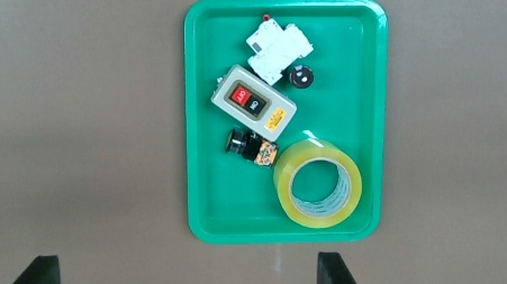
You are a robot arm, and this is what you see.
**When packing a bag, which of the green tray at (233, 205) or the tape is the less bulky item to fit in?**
the tape

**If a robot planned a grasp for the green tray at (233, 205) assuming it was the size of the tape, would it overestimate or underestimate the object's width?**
underestimate

